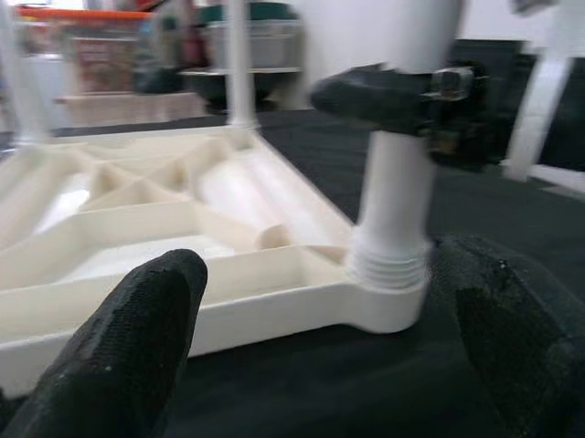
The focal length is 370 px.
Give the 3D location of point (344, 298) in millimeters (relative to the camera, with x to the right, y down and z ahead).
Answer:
(30, 47, 222)

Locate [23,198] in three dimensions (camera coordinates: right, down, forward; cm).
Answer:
(-28.0, -2.2, 38.2)

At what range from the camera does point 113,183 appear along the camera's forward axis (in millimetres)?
438

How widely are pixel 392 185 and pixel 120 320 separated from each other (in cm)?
15.7

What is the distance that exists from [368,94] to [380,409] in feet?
0.495

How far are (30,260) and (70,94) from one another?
115.2 cm

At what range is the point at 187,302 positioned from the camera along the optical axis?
8.5 cm

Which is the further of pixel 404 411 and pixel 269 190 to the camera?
pixel 269 190

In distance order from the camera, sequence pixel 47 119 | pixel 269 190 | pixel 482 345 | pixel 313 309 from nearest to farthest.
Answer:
pixel 482 345 → pixel 313 309 → pixel 269 190 → pixel 47 119

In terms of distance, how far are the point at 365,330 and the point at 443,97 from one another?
13.8 cm

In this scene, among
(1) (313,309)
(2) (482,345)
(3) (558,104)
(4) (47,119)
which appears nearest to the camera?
(2) (482,345)

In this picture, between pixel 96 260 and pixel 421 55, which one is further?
pixel 96 260

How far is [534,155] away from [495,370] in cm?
11.5

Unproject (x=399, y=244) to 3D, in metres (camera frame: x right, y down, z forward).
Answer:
(0.059, 0.014, 0.209)

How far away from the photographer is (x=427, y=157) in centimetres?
18.2

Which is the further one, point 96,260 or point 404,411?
point 96,260

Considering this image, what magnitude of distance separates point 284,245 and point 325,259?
5.1cm

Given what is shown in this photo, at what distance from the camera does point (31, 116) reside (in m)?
0.519

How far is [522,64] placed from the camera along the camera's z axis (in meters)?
0.150

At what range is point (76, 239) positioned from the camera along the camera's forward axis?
314 mm

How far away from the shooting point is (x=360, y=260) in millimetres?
221

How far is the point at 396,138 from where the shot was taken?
0.180 metres

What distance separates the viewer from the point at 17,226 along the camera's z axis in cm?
33.5
